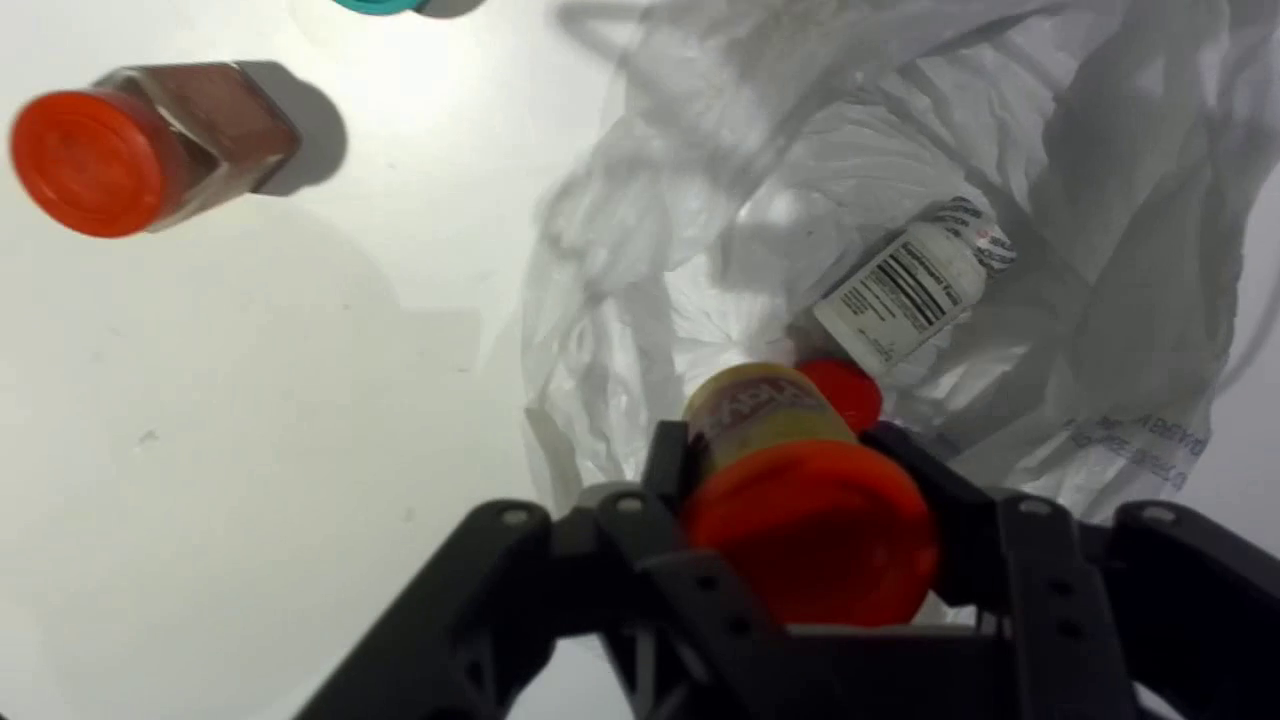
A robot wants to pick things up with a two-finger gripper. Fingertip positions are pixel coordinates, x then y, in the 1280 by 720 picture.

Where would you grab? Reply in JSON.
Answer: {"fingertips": [[868, 198], [963, 325]]}

